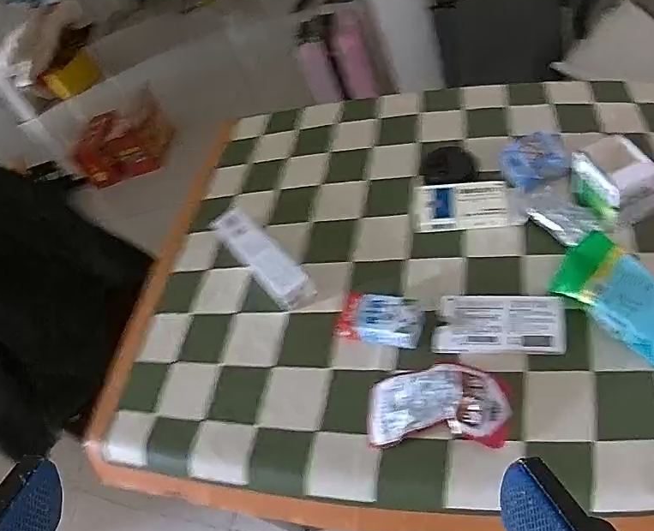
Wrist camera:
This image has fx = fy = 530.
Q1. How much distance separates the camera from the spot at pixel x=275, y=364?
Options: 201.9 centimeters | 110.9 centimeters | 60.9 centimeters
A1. 60.9 centimeters

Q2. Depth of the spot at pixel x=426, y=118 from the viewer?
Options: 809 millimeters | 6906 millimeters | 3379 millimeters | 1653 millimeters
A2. 809 millimeters

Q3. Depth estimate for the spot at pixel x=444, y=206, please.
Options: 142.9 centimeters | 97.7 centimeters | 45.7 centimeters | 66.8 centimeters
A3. 66.8 centimeters

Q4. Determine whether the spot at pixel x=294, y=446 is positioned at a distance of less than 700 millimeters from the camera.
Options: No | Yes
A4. Yes

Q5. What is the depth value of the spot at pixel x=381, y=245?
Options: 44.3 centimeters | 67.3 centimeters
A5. 67.3 centimeters

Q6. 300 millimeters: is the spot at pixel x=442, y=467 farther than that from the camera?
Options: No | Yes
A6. Yes

